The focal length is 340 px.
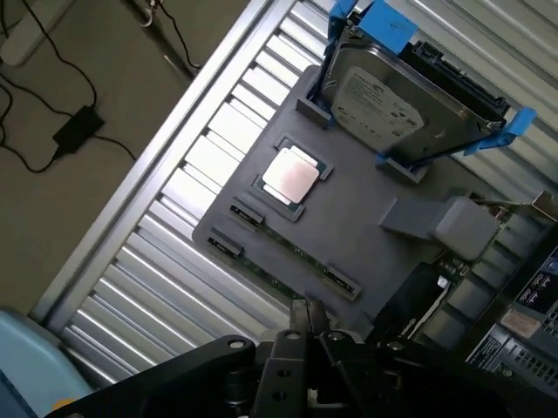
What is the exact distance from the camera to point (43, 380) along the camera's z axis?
302 millimetres

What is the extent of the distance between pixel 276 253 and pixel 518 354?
0.234 meters

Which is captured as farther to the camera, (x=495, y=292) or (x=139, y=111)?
(x=139, y=111)

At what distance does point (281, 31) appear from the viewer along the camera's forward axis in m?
0.336

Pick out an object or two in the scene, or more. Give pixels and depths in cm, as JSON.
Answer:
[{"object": "ram", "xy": [289, 248], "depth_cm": 33.1}, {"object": "grey holder", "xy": [357, 226], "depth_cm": 33.1}, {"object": "counter", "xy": [156, 261], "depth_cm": 34.2}]

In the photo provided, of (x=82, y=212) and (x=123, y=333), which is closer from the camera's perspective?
(x=123, y=333)

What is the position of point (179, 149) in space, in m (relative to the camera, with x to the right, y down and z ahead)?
(-0.097, -0.063, 0.337)

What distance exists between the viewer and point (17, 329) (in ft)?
0.984

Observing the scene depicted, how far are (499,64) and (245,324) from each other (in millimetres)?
357

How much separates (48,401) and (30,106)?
120.4 cm

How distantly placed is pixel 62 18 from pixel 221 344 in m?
1.454

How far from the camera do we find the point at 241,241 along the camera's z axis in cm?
33.4

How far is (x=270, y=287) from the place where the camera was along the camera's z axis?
338mm

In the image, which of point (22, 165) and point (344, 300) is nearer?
point (344, 300)

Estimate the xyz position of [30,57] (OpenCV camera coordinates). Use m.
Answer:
(-0.850, -0.535, 1.162)

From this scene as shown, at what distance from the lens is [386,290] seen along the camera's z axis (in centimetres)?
33.3

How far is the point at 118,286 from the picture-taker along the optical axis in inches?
13.56

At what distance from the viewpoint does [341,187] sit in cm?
33.0
